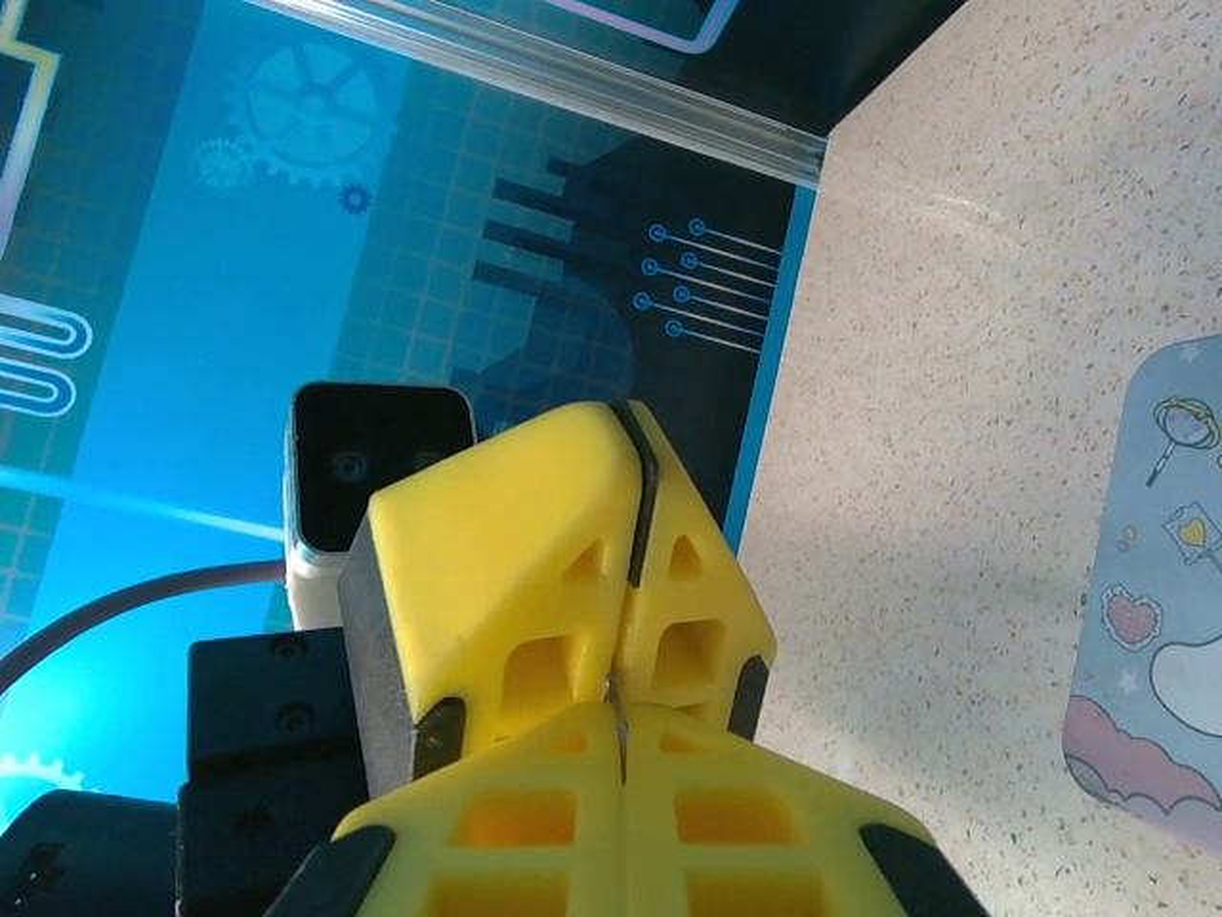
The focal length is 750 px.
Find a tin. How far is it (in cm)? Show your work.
Location: (1165, 575)
Edges: (1141, 363), (1141, 818)
Span in pixels = 818 − 363 = 455 px
Real span ≈ 12.5 cm
Depth = focal length × real span / span in pixels = 750 × 12.5 / 455 = 20.6 cm
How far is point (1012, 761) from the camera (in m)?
0.324
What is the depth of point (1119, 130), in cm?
35.4
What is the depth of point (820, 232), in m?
0.690
